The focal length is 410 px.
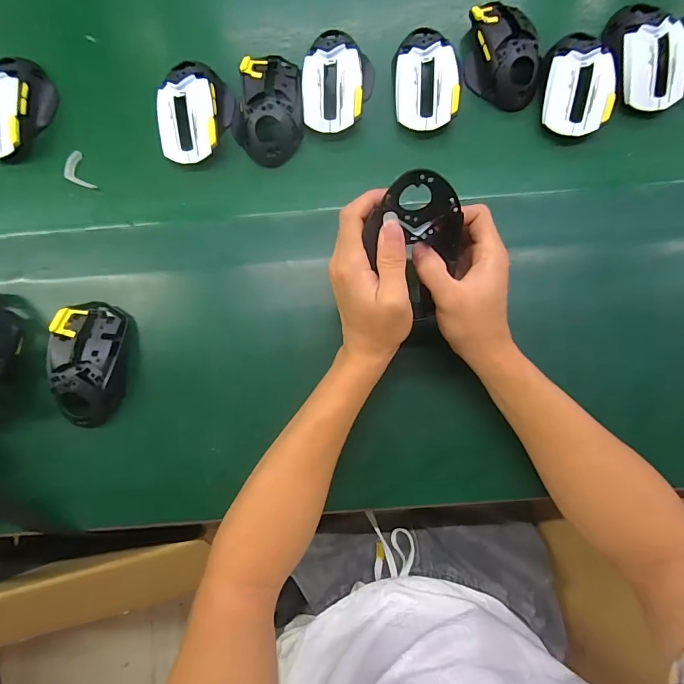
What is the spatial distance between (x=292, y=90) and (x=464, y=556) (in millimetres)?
554

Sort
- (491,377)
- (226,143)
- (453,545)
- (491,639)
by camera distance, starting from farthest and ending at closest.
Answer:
1. (453,545)
2. (226,143)
3. (491,639)
4. (491,377)

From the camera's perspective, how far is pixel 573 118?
1.361ft

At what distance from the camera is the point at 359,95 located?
0.416 meters

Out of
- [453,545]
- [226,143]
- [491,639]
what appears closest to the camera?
[491,639]

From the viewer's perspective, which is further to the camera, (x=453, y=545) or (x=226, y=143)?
(x=453, y=545)

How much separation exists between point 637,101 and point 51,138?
0.621m

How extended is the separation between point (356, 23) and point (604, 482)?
0.528 m

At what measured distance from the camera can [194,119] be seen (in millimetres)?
413

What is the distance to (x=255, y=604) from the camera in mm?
310

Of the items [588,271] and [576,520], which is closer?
[576,520]

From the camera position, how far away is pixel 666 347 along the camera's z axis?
1.329ft

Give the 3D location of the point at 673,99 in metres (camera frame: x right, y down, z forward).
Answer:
(0.335, -0.245, 0.418)

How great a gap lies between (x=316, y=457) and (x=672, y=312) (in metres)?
0.385

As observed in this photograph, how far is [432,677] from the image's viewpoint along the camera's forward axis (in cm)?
33.2

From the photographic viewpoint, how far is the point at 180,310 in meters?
0.422

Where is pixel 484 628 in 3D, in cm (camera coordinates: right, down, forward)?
(13.8, 27.6, 39.3)

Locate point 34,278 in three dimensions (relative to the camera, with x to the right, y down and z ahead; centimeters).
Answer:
(-32.0, -6.6, 42.5)

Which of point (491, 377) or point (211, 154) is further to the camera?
point (211, 154)

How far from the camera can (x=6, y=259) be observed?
1.368ft

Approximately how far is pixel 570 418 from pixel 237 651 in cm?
30.7

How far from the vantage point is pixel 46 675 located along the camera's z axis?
3.070ft

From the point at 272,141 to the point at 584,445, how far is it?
406 mm
